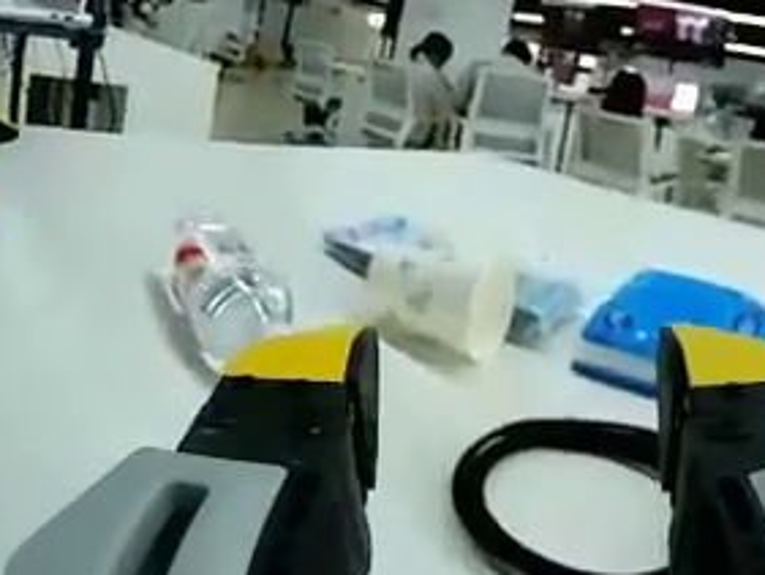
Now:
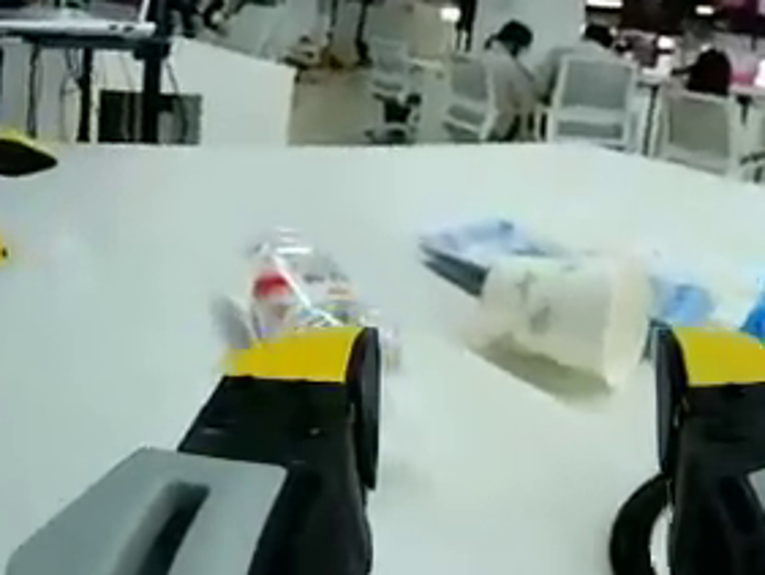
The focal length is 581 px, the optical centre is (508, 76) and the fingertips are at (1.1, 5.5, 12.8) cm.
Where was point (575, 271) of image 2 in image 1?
[452, 261]
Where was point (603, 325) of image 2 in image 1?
[469, 308]
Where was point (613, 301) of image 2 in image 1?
[480, 287]
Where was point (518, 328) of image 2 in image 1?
[399, 307]
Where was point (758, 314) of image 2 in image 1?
[606, 309]
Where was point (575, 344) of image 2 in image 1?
[447, 324]
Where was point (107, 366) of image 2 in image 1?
[54, 323]
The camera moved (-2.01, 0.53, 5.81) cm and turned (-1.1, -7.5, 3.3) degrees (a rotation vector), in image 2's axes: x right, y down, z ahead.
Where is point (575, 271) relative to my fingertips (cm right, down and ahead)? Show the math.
Same point in image 1: (452, 261)
Lens distortion: too large to triangulate
Estimated depth ≈ 29.9 cm
Right of the camera ≈ 3.6 cm
Down from the camera ≈ 10.5 cm
From the fingertips = (right, down, depth) − fingertips = (3.6, 10.5, 29.9) − (1.1, 5.5, 12.8) = (2.5, 5.0, 17.1) cm
If I closed now, would that point be between the fingertips? no
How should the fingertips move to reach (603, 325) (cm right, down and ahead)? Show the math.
Same point in image 1: (469, 308)
Lens distortion: too large to triangulate
Estimated depth ≈ 27.0 cm
Right of the camera ≈ 4.8 cm
Down from the camera ≈ 12.5 cm
From the fingertips = (right, down, depth) − fingertips = (4.8, 12.5, 27.0) − (1.1, 5.5, 12.8) = (3.7, 7.0, 14.2) cm
If I closed now, would that point be between the fingertips? no
